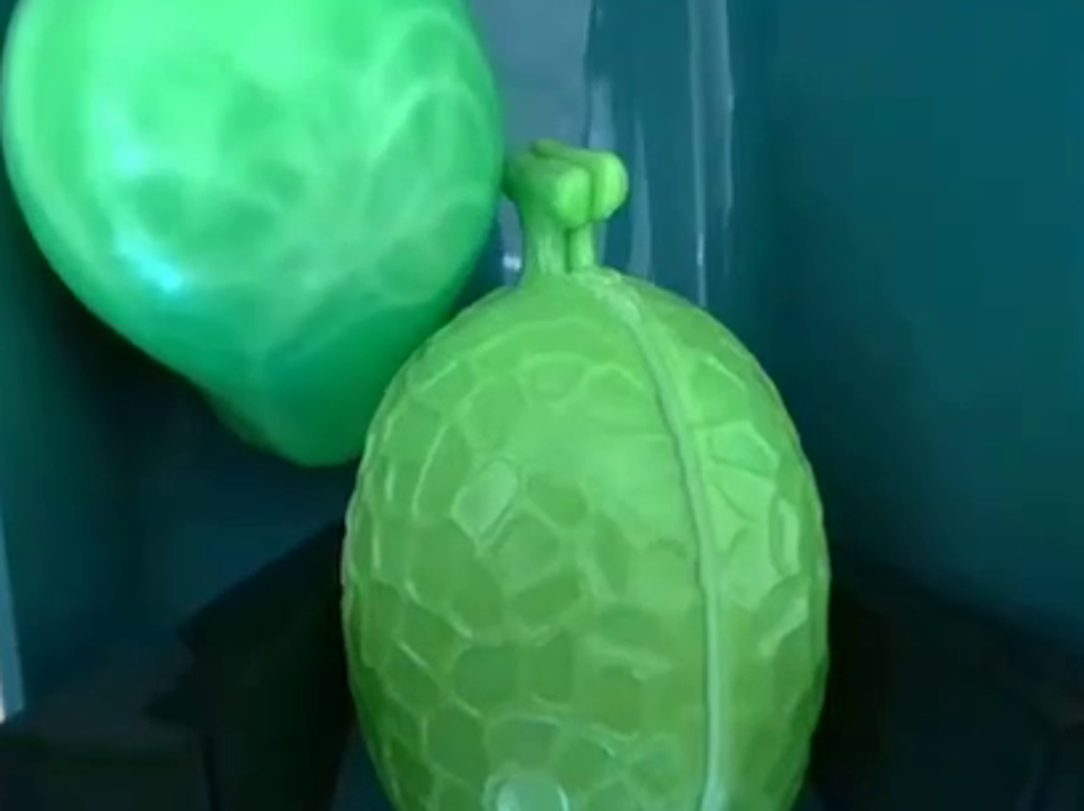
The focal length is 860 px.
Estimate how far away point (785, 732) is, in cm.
7.1
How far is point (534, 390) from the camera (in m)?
0.073
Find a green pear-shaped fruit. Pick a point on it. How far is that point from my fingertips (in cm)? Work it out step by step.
Where the fingertips would meet: at (558, 552), depth ≈ 10.9 cm
Green pear-shaped fruit: at (587, 576), depth ≈ 6.8 cm
Ahead = object depth - fingertip depth = 6.8 - 10.9 = -4.1 cm
Right of the fingertips ≈ -0.2 cm
Down from the fingertips ≈ -0.5 cm
Straight-line distance = √(ahead² + right² + down²) = √((-4.1)² + (-0.2)² + (-0.5)²) = 4.1 cm
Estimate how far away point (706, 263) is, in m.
0.119
